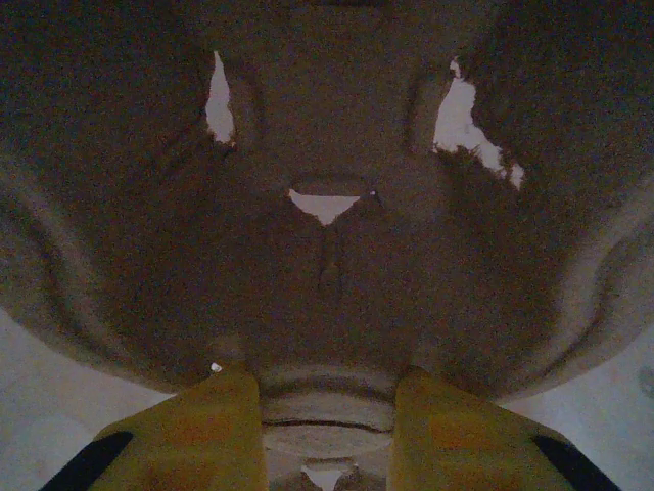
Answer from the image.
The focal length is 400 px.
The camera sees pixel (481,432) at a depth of 0.07 m.
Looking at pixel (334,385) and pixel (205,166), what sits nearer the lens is pixel (334,385).
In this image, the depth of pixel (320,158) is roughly 0.12 m.
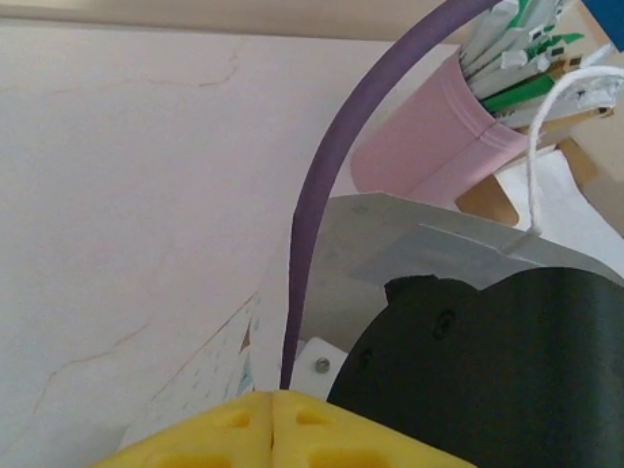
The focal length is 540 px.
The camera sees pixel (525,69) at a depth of 0.38 m.
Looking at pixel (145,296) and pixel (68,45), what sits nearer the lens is pixel (145,296).
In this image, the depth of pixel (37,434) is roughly 0.31 m.
